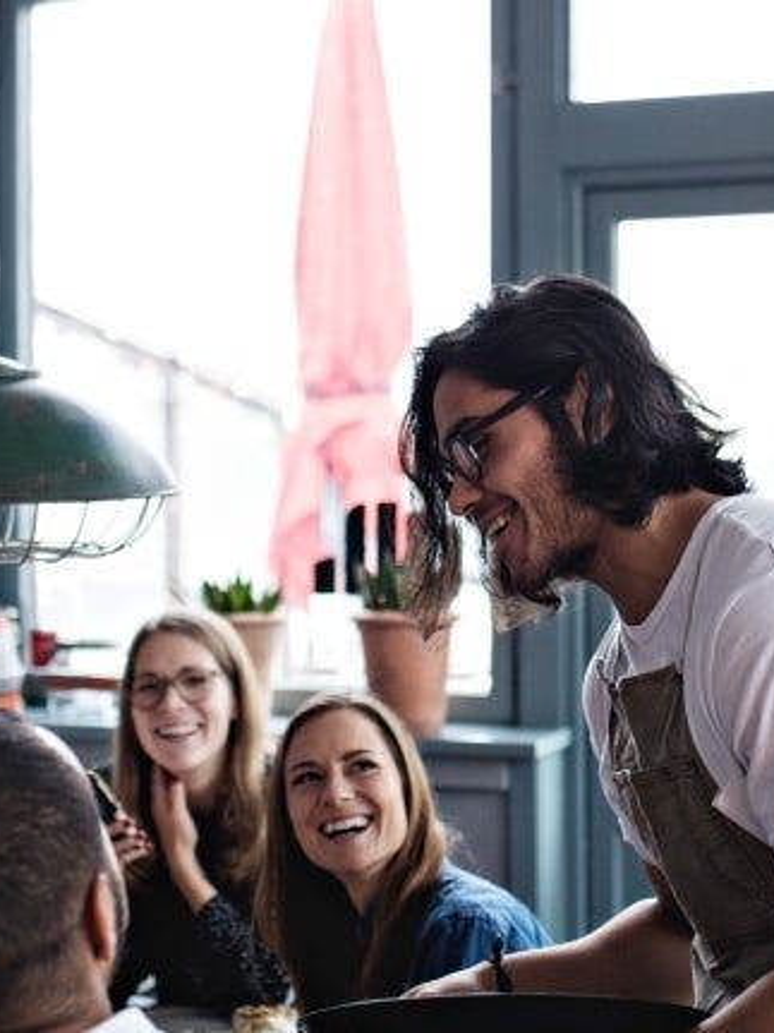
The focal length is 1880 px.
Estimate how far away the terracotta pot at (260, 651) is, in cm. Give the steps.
Edge pixels: (230, 615), (271, 690)
Real span ≈ 18.5 cm
Span in the image = √((271 - 230)² + (690 - 615)²) = 85 px
Distance from the camera = focal length · real span / span in the image = 1880 · 18.5 / 85 = 409.2 cm
